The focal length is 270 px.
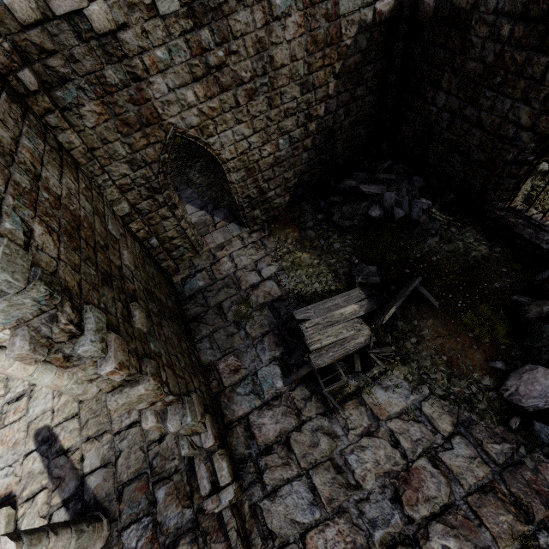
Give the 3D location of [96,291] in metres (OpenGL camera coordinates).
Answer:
(-2.89, -0.27, -4.46)

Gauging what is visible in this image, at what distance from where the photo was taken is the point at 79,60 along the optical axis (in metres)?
5.32

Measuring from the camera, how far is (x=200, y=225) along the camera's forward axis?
433 inches

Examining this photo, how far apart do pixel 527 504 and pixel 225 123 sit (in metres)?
10.3

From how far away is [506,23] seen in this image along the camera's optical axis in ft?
17.7

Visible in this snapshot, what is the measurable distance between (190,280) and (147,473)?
212 inches

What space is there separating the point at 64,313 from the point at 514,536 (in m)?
8.00

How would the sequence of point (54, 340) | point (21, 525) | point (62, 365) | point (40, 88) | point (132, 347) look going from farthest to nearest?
1. point (21, 525)
2. point (40, 88)
3. point (132, 347)
4. point (62, 365)
5. point (54, 340)

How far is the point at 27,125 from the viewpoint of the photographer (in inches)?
189

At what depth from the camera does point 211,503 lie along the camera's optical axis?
17.6ft

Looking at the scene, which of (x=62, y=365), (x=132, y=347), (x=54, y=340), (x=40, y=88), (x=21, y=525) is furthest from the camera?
(x=21, y=525)

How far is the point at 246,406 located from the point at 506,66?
375 inches

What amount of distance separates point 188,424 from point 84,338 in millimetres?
2658

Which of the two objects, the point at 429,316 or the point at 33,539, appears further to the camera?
the point at 429,316

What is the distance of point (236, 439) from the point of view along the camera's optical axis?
6551 millimetres

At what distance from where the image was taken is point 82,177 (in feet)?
20.0

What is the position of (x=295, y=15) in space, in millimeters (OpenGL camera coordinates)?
(482, 5956, -6301)

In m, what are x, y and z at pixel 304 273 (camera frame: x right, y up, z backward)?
(0.97, 0.04, -8.75)

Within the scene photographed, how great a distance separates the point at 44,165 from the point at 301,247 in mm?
6768

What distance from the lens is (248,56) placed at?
21.1 ft

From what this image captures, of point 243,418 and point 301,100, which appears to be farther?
point 301,100

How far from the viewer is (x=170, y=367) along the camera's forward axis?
18.5 ft

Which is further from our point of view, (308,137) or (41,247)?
(308,137)
